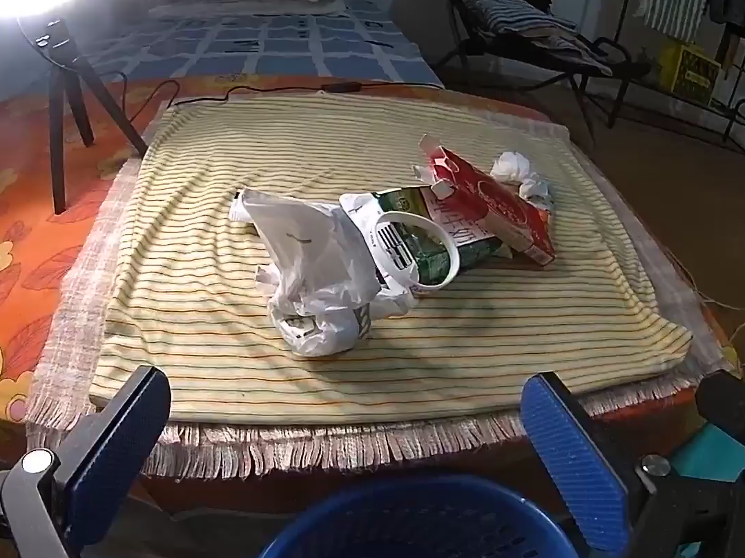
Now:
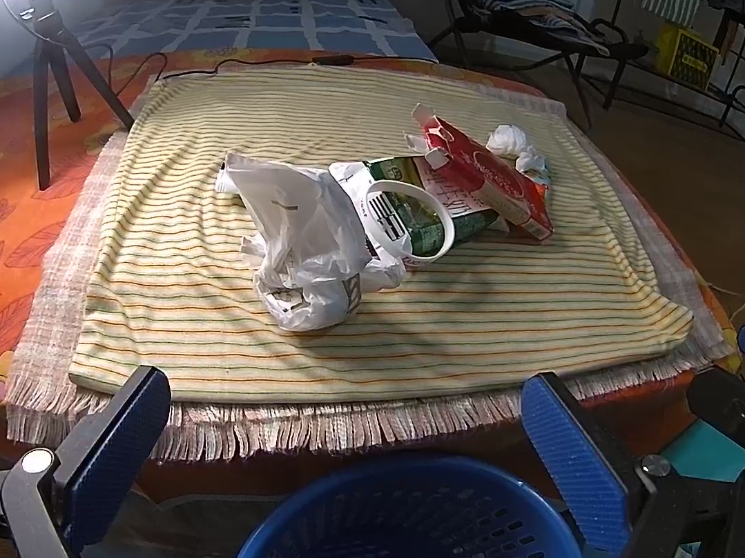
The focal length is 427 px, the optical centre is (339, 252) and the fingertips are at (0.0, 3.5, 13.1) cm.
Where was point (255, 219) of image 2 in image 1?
[269, 249]
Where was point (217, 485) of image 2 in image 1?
[231, 501]
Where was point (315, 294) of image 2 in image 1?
[328, 321]
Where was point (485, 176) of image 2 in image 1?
[489, 205]
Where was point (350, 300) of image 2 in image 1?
[360, 327]
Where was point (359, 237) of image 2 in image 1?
[369, 268]
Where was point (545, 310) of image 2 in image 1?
[547, 333]
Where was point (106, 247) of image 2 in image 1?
[124, 273]
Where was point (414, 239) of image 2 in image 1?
[421, 268]
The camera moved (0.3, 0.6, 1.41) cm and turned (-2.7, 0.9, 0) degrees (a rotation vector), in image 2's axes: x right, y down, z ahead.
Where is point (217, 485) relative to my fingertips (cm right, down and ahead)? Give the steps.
Same point in image 1: (231, 501)
Lens distortion: too large to triangulate
Depth ≈ 25.2 cm
Right of the camera ≈ -8.4 cm
Down from the camera ≈ 16.0 cm
Offset = (right, down, depth) - fingertips = (-8.4, 16.0, 25.2) - (0.0, 3.5, 13.1) = (-8.4, 12.5, 12.1) cm
Between the fingers? no
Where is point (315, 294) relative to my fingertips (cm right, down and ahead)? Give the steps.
Same point in image 1: (328, 321)
Lens distortion: small
With the camera's turn undone = (328, 321) rotated by (2.7, -0.9, 0) degrees = (321, 301)
Parallax in y = 301 - 294 = 7 px, too small to triangulate
Depth ≈ 25.6 cm
Right of the camera = (x - centre x) × depth / focal length = (315 - 339) × 25.6 / 427 = -1.4 cm
Down from the camera = (y - centre y) × depth / focal length = (294 - 252) × 25.6 / 427 = 2.5 cm
Offset = (right, down, depth) - fingertips = (-1.4, 2.5, 25.6) - (0.0, 3.5, 13.1) = (-1.4, -1.0, 12.5) cm
Between the fingers? no
